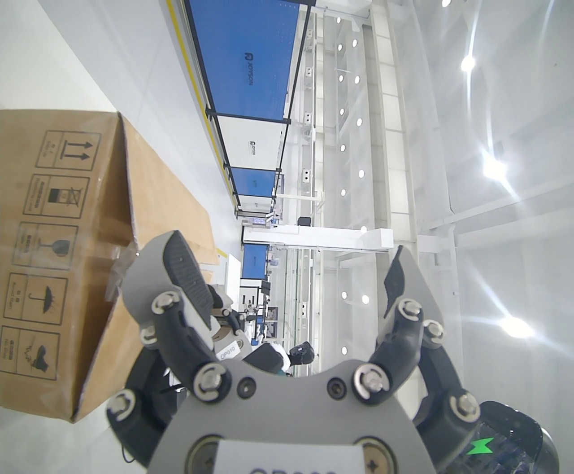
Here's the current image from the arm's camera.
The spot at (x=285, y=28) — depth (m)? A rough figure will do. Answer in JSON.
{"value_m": 1.9}
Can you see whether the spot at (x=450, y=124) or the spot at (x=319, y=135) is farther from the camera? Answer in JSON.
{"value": "spot at (x=319, y=135)"}
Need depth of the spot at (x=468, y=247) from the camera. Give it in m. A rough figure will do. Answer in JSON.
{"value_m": 3.6}
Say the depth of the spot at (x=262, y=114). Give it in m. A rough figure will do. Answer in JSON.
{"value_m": 3.0}
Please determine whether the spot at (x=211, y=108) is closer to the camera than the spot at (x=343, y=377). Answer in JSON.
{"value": false}
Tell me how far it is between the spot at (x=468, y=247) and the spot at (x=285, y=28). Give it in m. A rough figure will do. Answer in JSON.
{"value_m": 4.2}
